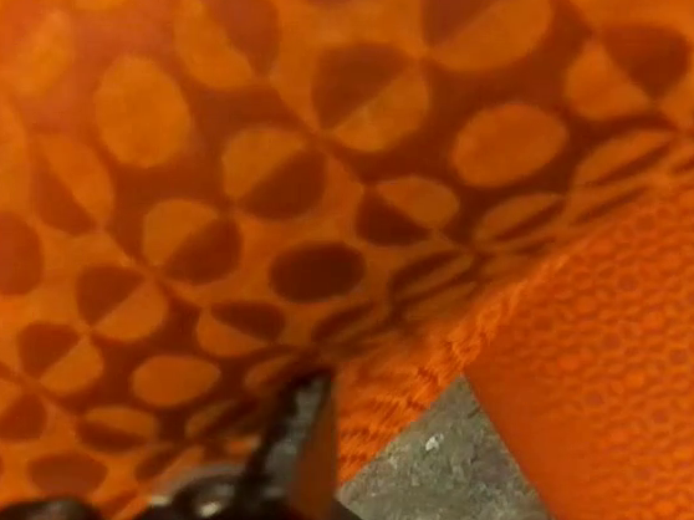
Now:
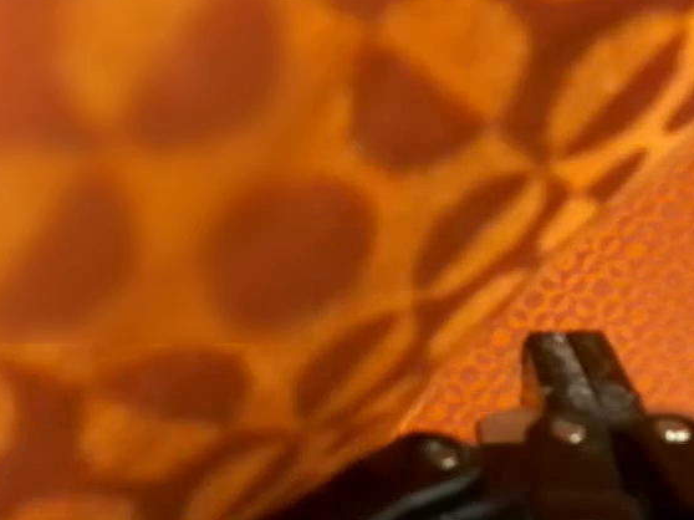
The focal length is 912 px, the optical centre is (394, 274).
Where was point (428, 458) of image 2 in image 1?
on the gripper
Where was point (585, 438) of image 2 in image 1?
on the gripper
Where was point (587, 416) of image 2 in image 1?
on the gripper
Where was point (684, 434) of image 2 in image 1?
on the gripper
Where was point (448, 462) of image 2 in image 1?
on the gripper
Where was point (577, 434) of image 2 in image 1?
on the gripper
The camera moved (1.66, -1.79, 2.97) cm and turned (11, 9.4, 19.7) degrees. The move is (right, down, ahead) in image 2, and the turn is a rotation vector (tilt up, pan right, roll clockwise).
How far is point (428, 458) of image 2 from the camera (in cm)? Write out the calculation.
In image 1: it moves with the camera, so can't triangulate
Estimated depth ~ 11.8 cm
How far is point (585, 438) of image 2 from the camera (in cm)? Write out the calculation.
In image 1: it moves with the camera, so can't triangulate
Estimated depth ~ 12.6 cm
